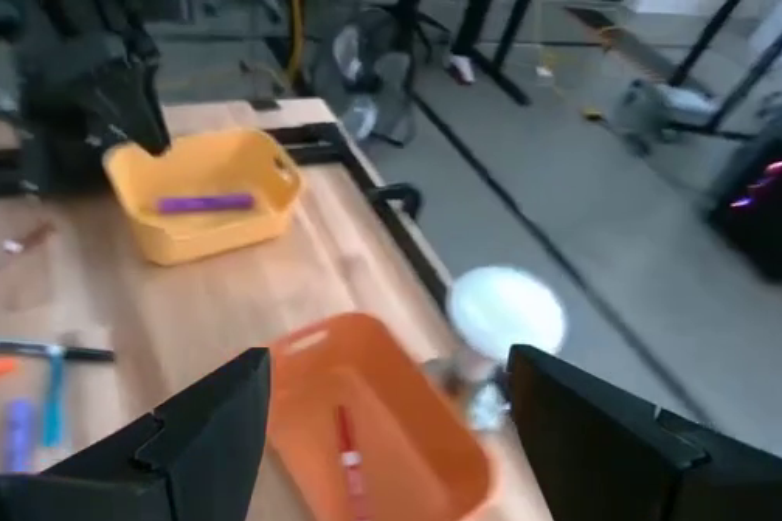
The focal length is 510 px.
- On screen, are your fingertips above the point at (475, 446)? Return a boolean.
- True.
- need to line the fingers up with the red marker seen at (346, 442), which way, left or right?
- Left, as far as I can tell.
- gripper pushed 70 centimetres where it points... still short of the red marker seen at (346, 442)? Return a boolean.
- False
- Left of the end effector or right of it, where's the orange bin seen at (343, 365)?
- Left, I think.
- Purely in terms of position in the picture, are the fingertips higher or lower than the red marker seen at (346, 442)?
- The fingertips are higher in the picture.
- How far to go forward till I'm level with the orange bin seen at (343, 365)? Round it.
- It's 36 centimetres.
